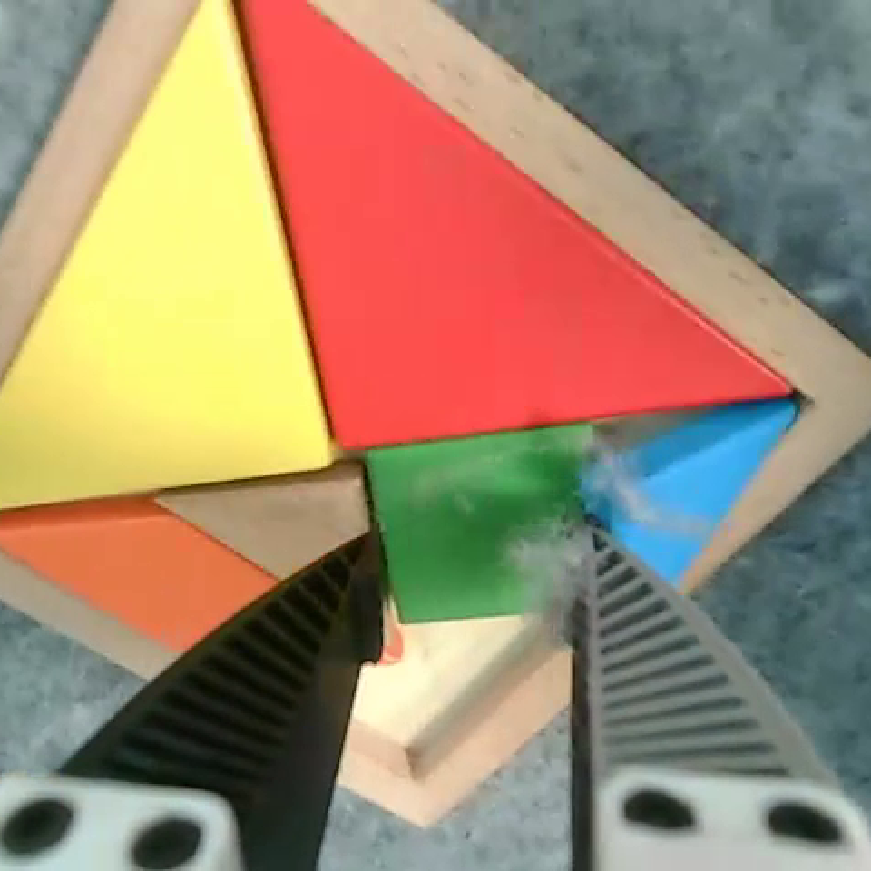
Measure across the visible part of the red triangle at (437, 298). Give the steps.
Actual span: about 4.6 cm
Opposite edges: (334, 431), (530, 181)
Span in pixels = sqrt((530 - 334)^2 + (431 - 181)^2) = 318 px
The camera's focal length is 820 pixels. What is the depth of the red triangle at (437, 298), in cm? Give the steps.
Distance = focal length * actual span / span in pixels = 820 * 4.6 / 318 = 11.9 cm
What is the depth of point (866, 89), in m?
0.110
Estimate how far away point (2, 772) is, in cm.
17.9
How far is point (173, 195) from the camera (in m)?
0.113
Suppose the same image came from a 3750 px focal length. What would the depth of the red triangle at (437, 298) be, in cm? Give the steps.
Distance = focal length * actual span / span in pixels = 3750 * 4.6 / 318 = 54.2 cm
